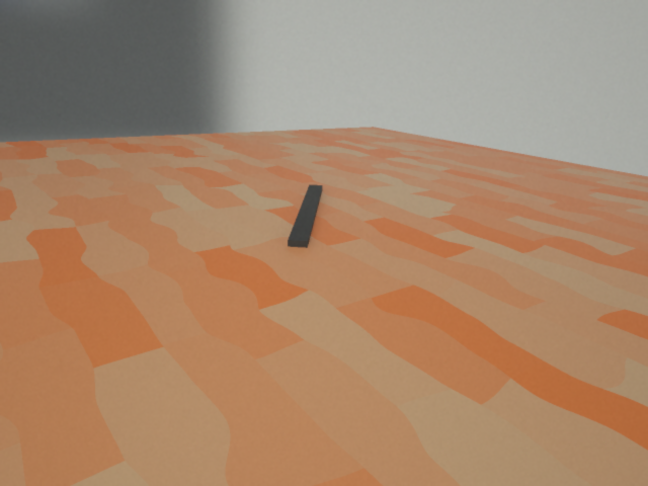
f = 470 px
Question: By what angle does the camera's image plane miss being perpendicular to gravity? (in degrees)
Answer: 70 deg

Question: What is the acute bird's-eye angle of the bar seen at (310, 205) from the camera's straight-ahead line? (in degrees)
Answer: 2 deg

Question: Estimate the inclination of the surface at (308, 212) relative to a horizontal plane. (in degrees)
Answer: 0 deg

